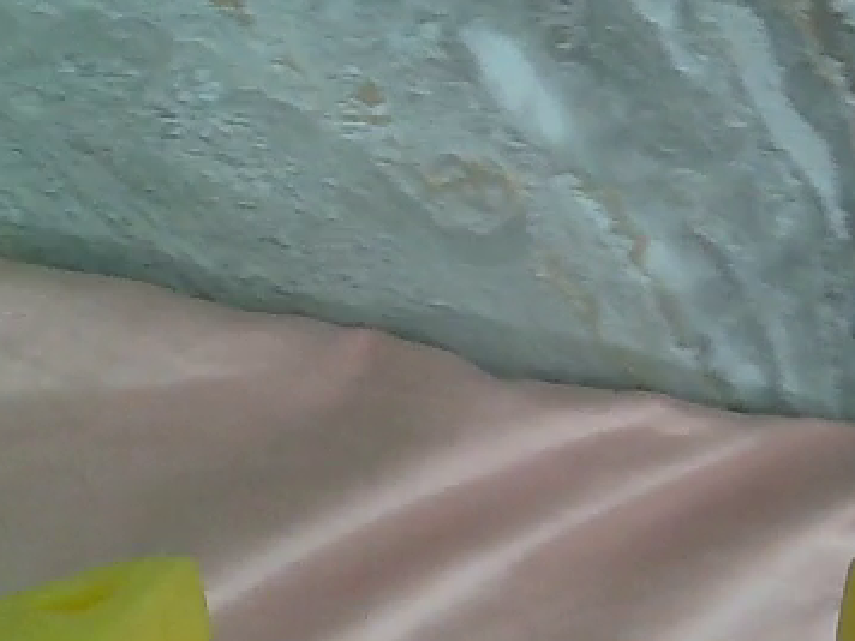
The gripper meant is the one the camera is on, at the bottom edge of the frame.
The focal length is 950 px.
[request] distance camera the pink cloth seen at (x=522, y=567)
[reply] 8.6 in or so.
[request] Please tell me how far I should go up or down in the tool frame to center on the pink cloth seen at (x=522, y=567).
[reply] The gripper should go 3.5 in down.
